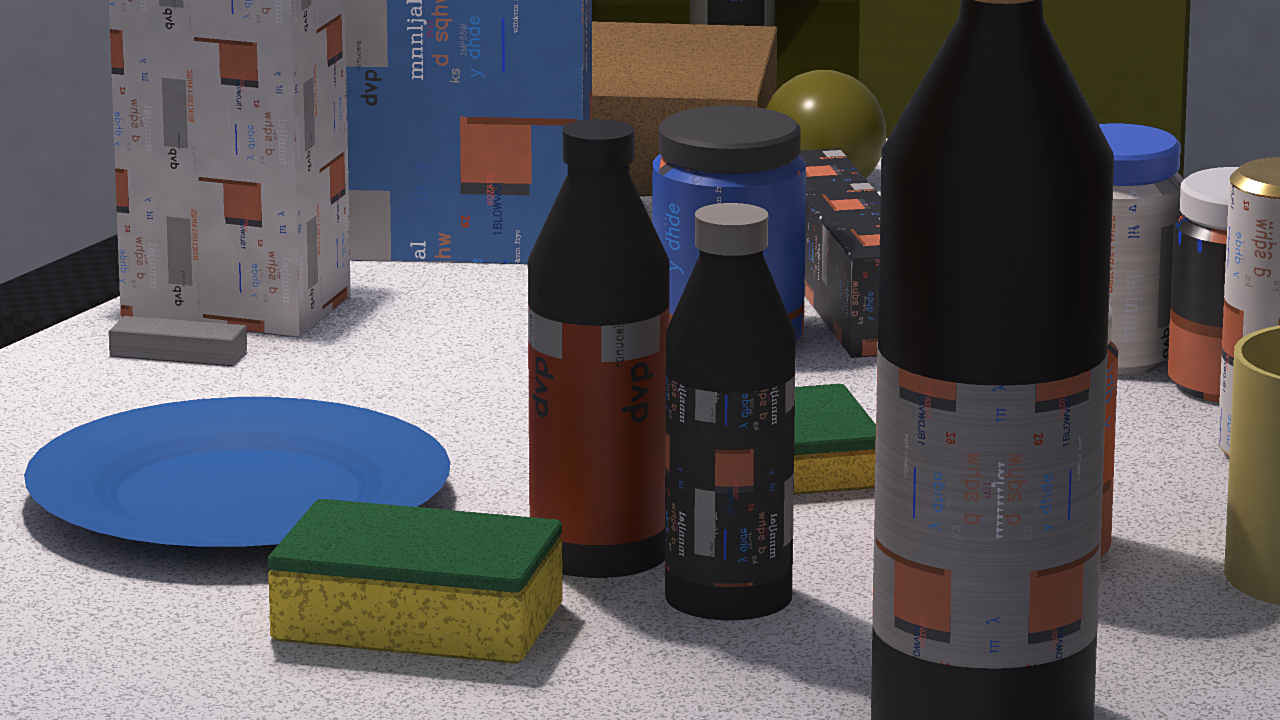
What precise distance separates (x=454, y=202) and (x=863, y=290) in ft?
0.813

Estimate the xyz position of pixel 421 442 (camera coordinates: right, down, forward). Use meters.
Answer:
(-0.098, 0.037, 2.113)

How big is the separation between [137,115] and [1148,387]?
504 mm

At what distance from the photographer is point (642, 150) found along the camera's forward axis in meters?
2.501

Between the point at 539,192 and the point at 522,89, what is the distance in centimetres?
5.5

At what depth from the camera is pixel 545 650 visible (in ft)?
6.310

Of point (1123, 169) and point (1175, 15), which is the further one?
point (1175, 15)

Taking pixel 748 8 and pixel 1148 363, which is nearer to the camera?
pixel 1148 363

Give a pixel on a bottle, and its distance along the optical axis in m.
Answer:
(729, 427), 1.925 m

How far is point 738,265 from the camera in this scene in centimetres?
191.7

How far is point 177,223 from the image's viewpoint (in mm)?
2292

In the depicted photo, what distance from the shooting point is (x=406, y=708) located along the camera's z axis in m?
1.867

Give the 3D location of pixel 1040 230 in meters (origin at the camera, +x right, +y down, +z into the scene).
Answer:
(0.149, -0.048, 1.748)

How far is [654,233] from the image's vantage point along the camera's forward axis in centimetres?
197.4

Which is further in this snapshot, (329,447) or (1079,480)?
(329,447)

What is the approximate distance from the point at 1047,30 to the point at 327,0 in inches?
23.69

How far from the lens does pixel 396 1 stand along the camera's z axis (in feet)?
7.733

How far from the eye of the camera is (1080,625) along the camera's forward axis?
5.961 feet
